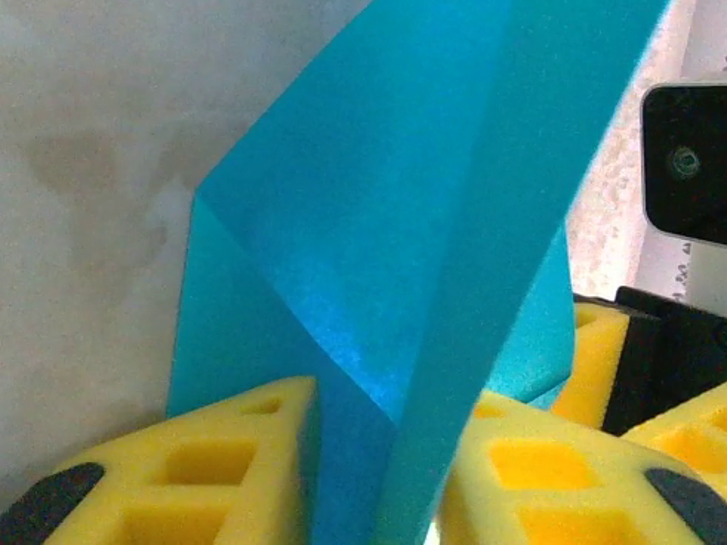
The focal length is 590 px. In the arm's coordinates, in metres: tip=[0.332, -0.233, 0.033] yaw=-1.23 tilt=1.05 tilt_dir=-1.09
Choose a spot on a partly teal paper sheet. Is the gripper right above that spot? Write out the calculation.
Partly teal paper sheet: at (373, 248)
Spot straight below the gripper: (283, 370)
Gap right in the image ≈ -0.002 m
Gap up in the image ≈ 0.029 m
Image right, in the arm's axes = (cos(yaw), sin(yaw)) = (cos(-1.23), sin(-1.23)) = (0.334, -0.942)
Image up, in the arm's axes = (-sin(yaw), cos(yaw)) = (0.942, 0.334)
Move = gap right × image right + gap up × image up = -0.002 × (0.334, -0.942) + 0.029 × (0.942, 0.334) = (0.027, 0.012) m
Goal = tip + move = (0.332, -0.233) + (0.027, 0.012) = (0.359, -0.221) m
Length of the move = √(0.027² + 0.012²) = 0.030 m
Lined up (within 0.02 m)? 0.030 ≥ 0.02, so no
